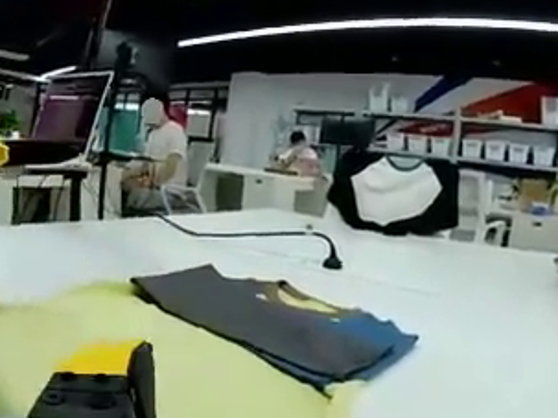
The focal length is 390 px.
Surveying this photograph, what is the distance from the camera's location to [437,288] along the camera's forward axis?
2.064 feet

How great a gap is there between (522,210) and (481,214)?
75.5cm

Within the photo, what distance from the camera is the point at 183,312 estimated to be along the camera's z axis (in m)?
0.434

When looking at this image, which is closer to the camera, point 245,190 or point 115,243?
point 115,243

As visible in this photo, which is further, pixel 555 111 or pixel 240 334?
pixel 555 111

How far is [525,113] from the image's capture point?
14.107 feet

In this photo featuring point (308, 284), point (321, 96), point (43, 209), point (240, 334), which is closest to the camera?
point (240, 334)

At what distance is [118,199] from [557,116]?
501.0 cm

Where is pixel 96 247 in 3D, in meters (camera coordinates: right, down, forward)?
(-0.335, 0.074, 0.651)

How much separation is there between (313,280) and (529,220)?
2554mm

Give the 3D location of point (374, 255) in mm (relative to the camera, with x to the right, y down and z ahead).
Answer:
(215, 107, 865)

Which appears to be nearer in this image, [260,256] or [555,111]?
[260,256]

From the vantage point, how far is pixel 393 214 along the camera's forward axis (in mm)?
1259

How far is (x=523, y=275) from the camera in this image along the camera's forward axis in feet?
2.348

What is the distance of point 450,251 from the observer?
94.4 cm

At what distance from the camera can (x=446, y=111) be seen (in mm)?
4925

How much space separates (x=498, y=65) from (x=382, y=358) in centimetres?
551.8

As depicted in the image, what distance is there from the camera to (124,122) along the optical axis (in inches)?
81.36

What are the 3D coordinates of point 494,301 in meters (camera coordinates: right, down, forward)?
(0.345, 0.161, 0.557)

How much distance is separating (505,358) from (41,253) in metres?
0.681

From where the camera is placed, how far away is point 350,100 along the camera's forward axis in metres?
5.599

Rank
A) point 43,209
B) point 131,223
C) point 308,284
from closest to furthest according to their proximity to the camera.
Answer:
1. point 308,284
2. point 131,223
3. point 43,209

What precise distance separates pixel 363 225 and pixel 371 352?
0.878 meters
